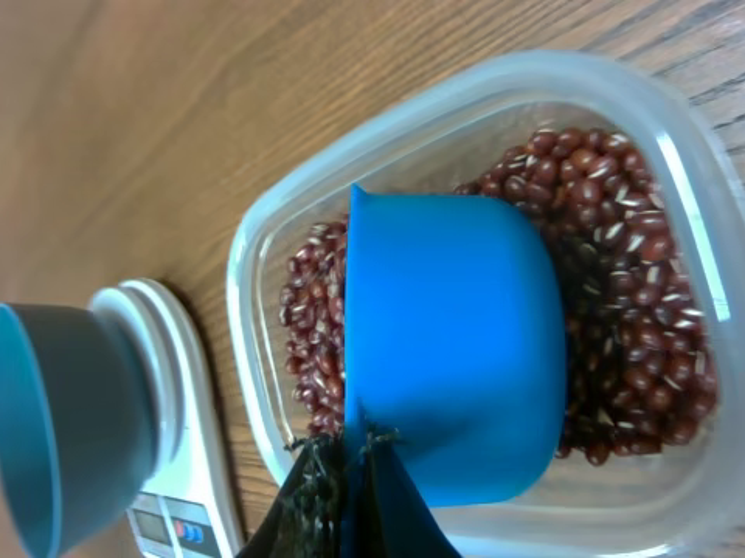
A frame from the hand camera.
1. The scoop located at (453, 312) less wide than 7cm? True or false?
True.
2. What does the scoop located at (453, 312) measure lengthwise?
7.1cm.
